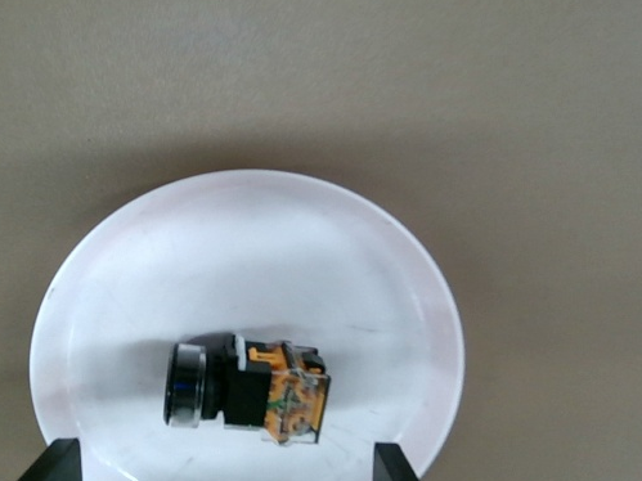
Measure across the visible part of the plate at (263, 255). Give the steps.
True size ≈ 18.3 cm
Edge pixels: (31, 363), (462, 363)
Size in the image = 462 - 31 = 431 px
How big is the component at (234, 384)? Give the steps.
True size ≈ 6.6 cm
Edge pixels: (167, 373), (326, 399)
Size in the image = sqrt((326 - 167)^2 + (399 - 373)^2) = 161 px
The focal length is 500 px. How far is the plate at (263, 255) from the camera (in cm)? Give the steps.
Depth = focal length * true size / size in the image = 500 * 18.3 / 431 = 21.2 cm
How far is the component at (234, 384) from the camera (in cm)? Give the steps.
Depth = focal length * true size / size in the image = 500 * 6.6 / 161 = 20.5 cm
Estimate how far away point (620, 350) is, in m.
0.240
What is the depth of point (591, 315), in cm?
23.4
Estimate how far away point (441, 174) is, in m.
0.211
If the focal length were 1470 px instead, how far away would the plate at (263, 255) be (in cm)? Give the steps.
Depth = focal length * true size / size in the image = 1470 * 18.3 / 431 = 62.4 cm
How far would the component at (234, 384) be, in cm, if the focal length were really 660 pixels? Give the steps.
Depth = focal length * true size / size in the image = 660 * 6.6 / 161 = 27.1 cm
